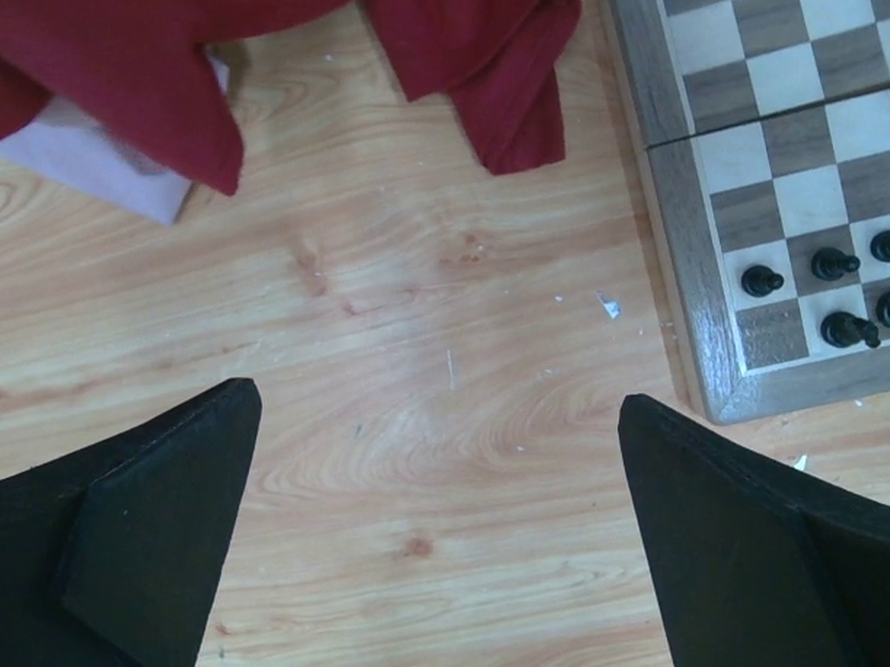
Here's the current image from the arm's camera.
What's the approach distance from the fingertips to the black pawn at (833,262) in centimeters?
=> ~13.4 cm
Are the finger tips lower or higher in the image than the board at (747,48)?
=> lower
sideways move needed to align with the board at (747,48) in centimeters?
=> 14.5 cm right
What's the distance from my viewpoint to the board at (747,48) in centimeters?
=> ~30.1 cm
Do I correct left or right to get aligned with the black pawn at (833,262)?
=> right
